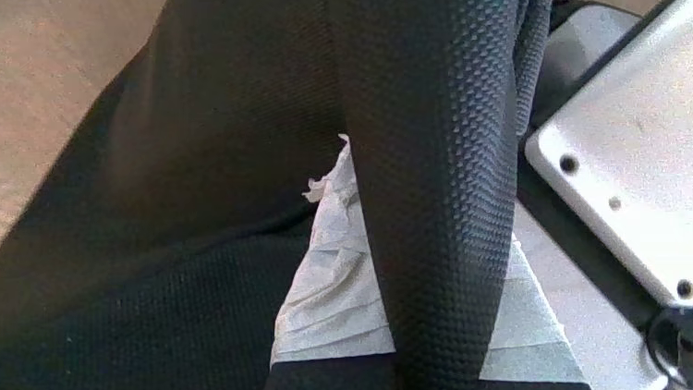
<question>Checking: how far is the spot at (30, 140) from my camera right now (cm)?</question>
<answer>About 59.2 cm.</answer>
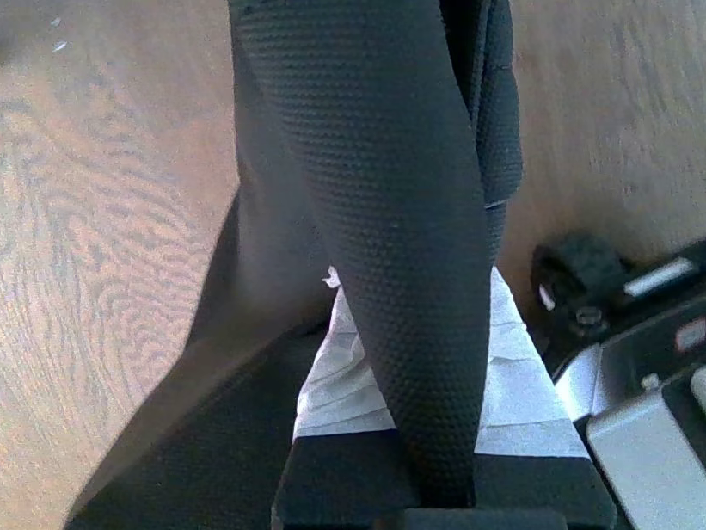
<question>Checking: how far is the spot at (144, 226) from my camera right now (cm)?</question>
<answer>About 59.9 cm.</answer>
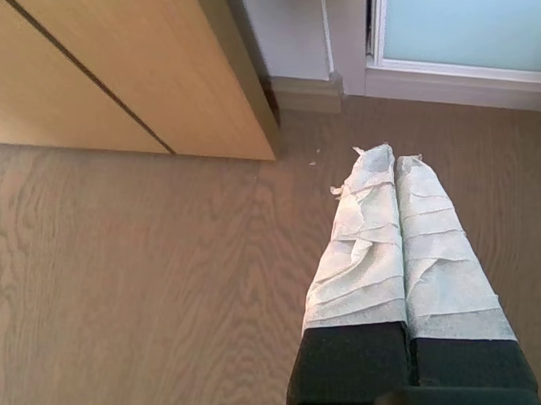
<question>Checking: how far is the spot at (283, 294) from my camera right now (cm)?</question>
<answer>About 66.4 cm.</answer>
